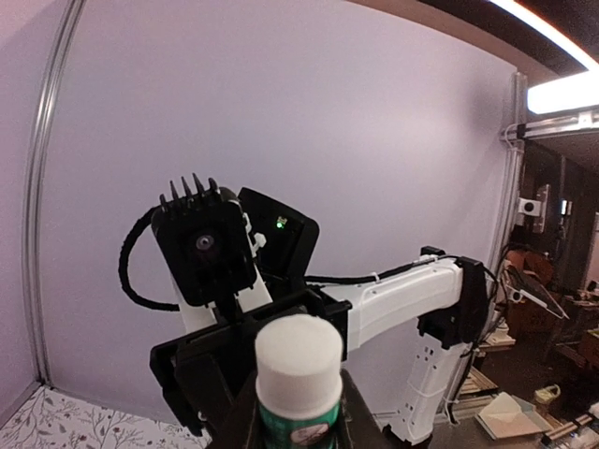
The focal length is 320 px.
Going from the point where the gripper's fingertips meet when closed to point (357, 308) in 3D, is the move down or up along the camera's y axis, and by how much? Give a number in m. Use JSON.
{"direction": "down", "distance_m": 0.028}

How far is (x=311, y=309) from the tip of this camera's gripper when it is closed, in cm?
9.0

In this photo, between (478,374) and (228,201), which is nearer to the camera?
(228,201)

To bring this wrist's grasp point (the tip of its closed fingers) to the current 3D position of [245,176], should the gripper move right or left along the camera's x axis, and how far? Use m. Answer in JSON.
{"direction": "left", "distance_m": 0.093}

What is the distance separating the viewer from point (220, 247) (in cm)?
12.5

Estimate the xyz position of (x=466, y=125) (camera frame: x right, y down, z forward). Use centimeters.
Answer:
(37.5, -21.0, 61.9)

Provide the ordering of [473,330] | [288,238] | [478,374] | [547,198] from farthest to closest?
[478,374]
[547,198]
[473,330]
[288,238]

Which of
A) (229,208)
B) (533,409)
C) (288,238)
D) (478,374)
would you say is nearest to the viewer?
(229,208)

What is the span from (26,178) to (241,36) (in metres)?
0.518

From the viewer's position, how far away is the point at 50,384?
53.7 cm

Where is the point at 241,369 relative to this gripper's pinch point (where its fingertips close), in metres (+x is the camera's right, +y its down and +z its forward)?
(-0.029, 0.024, 0.055)

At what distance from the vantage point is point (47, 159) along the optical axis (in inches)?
19.91

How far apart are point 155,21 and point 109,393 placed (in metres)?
0.806

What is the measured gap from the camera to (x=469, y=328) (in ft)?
1.202

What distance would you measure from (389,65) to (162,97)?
1.483ft

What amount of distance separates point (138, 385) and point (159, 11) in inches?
31.10

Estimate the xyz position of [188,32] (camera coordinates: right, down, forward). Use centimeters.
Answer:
(-21.0, -36.4, 51.9)

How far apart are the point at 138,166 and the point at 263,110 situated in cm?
25.5

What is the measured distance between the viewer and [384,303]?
0.300 metres

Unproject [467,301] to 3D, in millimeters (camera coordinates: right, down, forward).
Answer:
(214, 102, 354)

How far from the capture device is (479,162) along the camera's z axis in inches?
24.92

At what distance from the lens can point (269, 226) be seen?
0.765 ft

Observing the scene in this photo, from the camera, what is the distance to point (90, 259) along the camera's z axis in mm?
541

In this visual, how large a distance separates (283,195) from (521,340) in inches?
158.88

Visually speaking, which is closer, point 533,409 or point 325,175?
point 325,175

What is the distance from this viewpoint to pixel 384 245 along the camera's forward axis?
0.621 metres
